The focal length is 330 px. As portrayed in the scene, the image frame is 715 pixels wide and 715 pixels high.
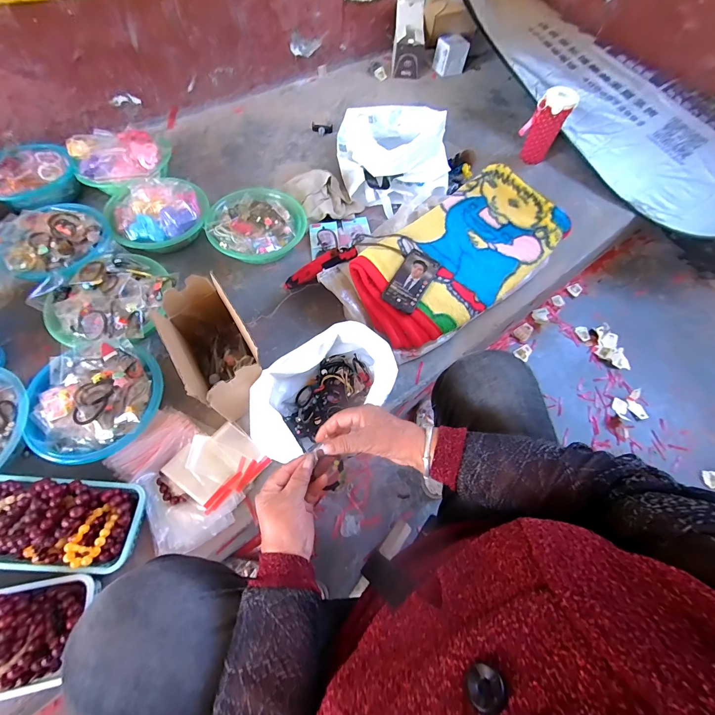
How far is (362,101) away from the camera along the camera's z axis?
4.137ft

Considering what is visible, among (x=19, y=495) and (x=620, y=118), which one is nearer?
(x=19, y=495)

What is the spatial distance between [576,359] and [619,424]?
21.9cm

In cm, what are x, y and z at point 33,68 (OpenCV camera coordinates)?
(-82.3, -73.4, 83.6)

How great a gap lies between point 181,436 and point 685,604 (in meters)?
0.664

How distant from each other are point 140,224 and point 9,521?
61.8 cm

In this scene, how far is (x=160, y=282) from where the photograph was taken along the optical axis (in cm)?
71.6

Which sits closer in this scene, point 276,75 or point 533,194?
point 533,194

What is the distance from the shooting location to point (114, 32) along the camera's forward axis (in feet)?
2.913

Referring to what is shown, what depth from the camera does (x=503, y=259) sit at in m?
0.811

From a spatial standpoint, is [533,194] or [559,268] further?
[559,268]

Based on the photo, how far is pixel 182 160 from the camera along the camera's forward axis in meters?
1.003

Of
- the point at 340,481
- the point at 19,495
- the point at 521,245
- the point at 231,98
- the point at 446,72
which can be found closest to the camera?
the point at 340,481

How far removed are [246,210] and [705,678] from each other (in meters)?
0.990

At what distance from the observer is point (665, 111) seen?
1202mm

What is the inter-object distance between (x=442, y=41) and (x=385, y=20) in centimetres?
25.1

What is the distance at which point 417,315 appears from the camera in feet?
2.356

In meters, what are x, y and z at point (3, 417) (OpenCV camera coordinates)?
(-0.626, 0.106, 0.582)

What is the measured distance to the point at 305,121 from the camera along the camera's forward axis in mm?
1164

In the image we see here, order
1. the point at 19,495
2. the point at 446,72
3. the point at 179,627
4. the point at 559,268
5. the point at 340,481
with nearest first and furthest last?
the point at 179,627
the point at 340,481
the point at 19,495
the point at 559,268
the point at 446,72

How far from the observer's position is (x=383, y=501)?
2.596ft

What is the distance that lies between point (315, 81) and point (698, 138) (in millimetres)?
1433

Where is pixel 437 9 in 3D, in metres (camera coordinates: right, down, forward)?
(0.308, -1.334, 1.259)
